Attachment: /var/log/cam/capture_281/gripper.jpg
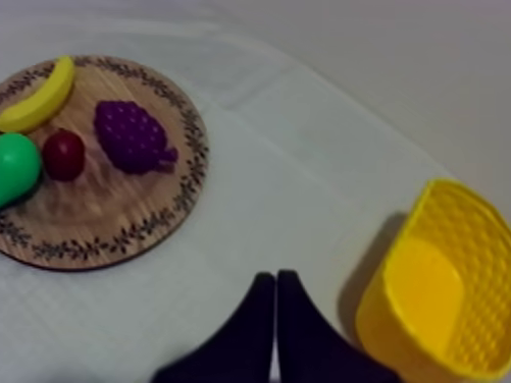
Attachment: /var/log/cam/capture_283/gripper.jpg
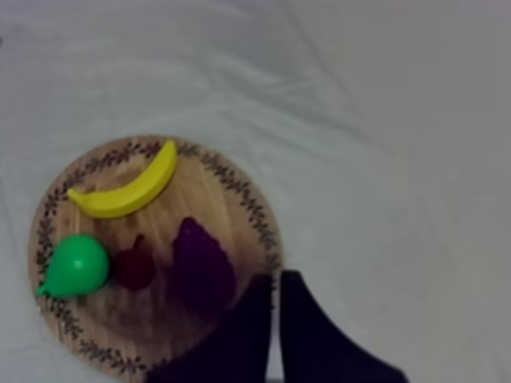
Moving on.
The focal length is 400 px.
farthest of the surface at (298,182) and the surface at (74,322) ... the surface at (298,182)
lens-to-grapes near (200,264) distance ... 43.0 centimeters
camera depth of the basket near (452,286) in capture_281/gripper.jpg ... 46.0 centimeters
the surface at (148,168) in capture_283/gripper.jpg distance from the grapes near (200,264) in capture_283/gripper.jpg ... 12.6 centimeters
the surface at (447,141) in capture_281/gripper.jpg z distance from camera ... 56.8 centimeters
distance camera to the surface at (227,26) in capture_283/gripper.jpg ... 60.5 centimeters
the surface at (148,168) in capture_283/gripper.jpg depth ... 45.2 centimeters
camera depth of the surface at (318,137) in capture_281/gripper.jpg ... 53.7 centimeters
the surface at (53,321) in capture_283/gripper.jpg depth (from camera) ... 38.4 centimeters
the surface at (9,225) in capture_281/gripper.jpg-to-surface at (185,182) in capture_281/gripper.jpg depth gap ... 8.4 centimeters
